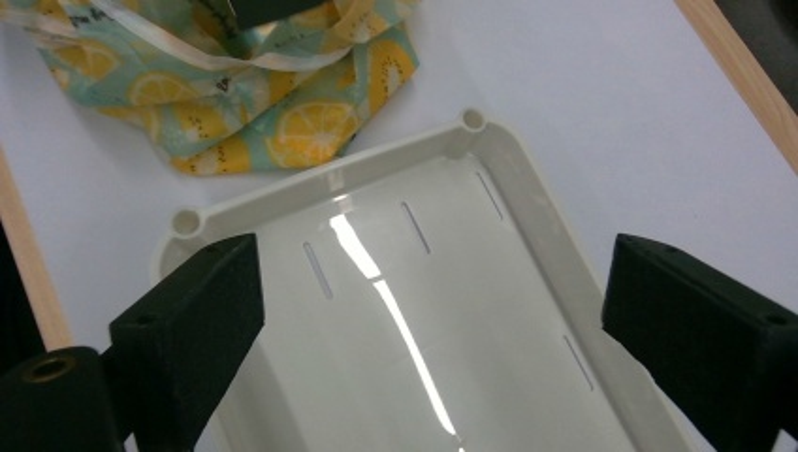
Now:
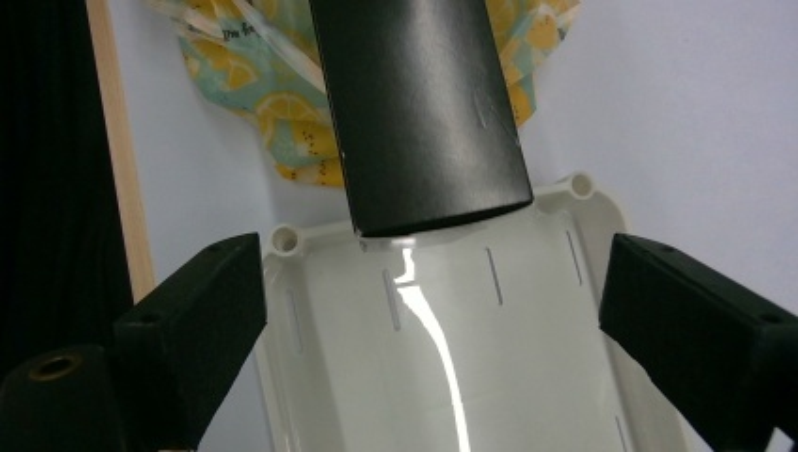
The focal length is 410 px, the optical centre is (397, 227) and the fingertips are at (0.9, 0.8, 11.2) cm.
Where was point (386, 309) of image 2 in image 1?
[313, 279]
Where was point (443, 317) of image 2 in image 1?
[374, 275]
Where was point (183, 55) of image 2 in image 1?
[50, 69]
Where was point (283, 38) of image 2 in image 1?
[139, 19]
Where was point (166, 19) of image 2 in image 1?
[20, 30]
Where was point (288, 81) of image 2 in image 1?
[153, 60]
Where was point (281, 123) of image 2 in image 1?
[163, 112]
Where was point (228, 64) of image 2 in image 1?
[84, 53]
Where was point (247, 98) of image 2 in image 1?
[116, 87]
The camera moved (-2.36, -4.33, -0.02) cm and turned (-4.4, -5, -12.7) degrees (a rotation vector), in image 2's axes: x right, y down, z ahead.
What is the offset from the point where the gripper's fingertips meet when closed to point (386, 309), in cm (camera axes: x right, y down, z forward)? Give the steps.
In image 1: (313, 279)
Lens distortion: small
Without the rotation = (313, 279) rotated by (4.4, 5, 12.7) degrees = (344, 232)
Parallax in y = 232 − 309 = -77 px
Pixels from centre = 232 − 227 = 5 px
Depth = (focal length × move down − pixels from centre × move ahead) ÷ parallax = (410 × (-4.33) − 5 × (-0.02)) ÷ (-77) = (-1775.3 − (-0.1)) ÷ (-77) = -1775.2 ÷ (-77) = 23.1 cm
Right of the camera = (x − centre x) × depth ÷ focal length = (386 − 397) × 23.1 ÷ 410 = -0.6 cm
Down from the camera = (y − centre y) × depth ÷ focal length = (309 − 227) × 23.1 ÷ 410 = 4.6 cm
From the fingertips = (right, down, depth) − fingertips = (-0.6, 4.6, 23.1) − (0.9, 0.8, 11.2) = (-1.5, 3.8, 11.9) cm
Would the fingertips close on that exact spot? no
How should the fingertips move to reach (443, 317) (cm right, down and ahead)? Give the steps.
In image 1: (374, 275)
Lens distortion: small
Without the rotation = (374, 275) rotated by (4.4, 5, 12.7) degrees = (403, 241)
Parallax in y = 241 − 317 = -76 px
Pixels from centre = 241 − 227 = 14 px
Depth = (focal length × move down − pixels from centre × move ahead) ÷ parallax = (410 × (-4.33) − 14 × (-0.02)) ÷ (-76) = (-1775.3 − (-0.28)) ÷ (-76) = -1775.02 ÷ (-76) = 23.4 cm
Right of the camera = (x − centre x) × depth ÷ focal length = (443 − 397) × 23.4 ÷ 410 = 2.6 cm
Down from the camera = (y − centre y) × depth ÷ focal length = (317 − 227) × 23.4 ÷ 410 = 5.1 cm
From the fingertips = (right, down, depth) − fingertips = (2.6, 5.1, 23.4) − (0.9, 0.8, 11.2) = (1.7, 4.3, 12.2) cm
Would the fingertips close on that exact spot? no
